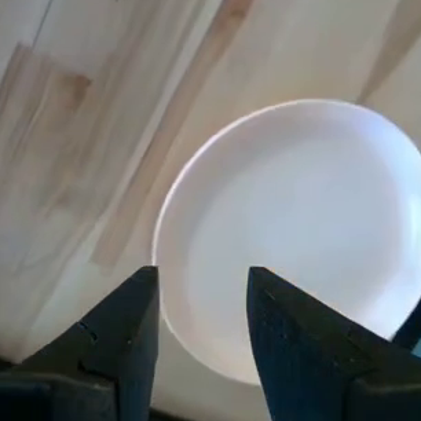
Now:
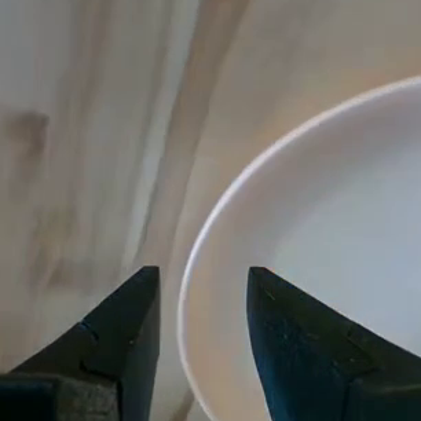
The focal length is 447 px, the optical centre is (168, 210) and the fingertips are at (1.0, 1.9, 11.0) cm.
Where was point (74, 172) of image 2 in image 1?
[99, 122]
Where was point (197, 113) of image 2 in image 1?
[187, 99]
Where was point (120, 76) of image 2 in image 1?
[147, 64]
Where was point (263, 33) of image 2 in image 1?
[234, 62]
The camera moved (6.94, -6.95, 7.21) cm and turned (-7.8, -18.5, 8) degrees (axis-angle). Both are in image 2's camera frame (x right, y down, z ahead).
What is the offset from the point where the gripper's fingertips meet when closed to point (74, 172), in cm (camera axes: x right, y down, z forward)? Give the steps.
Match in image 1: (99, 122)
Lens distortion: small
Corrected for the turn = (99, 122) rotated by (7.8, 18.5, -8) degrees = (228, 57)
Parallax in x = 228 - 74 = 154 px
Pixels from centre = 228 - 168 = 60 px
Depth = (focal length × move right - pixels from centre × move ahead) / parallax = (447 × 6.94 - 60 × 7.21) / 154 = (3102.18 - 432.6) / 154 = 2669.58 / 154 = 17.3 cm
Right of the camera = (x - centre x) × depth / focal length = (74 - 168) × 17.3 / 447 = -3.6 cm
Down from the camera = (y - centre y) × depth / focal length = (172 - 210) × 17.3 / 447 = -1.5 cm
From the fingertips = (right, down, depth) - fingertips = (-3.6, -1.5, 17.3) - (1.0, 1.9, 11.0) = (-4.6, -3.4, 6.3) cm
Is that point where the fingertips would close? no
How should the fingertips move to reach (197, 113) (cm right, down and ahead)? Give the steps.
Match in image 1: (187, 99)
Lens distortion: small
Corrected for the turn = (187, 99) rotated by (7.8, 18.5, -8) degrees = (321, 9)
Parallax in x = 321 - 197 = 124 px
Pixels from centre = 321 - 168 = 153 px
Depth = (focal length × move right - pixels from centre × move ahead) / parallax = (447 × 6.94 - 153 × 7.21) / 124 = (3102.18 - 1103.13) / 124 = 1999.05 / 124 = 16.1 cm
Right of the camera = (x - centre x) × depth / focal length = (197 - 168) × 16.1 / 447 = 1.0 cm
Down from the camera = (y - centre y) × depth / focal length = (113 - 210) × 16.1 / 447 = -3.5 cm
From the fingertips = (right, down, depth) - fingertips = (1.0, -3.5, 16.1) - (1.0, 1.9, 11.0) = (0.0, -5.4, 5.1) cm
Is that point where the fingertips would close? no
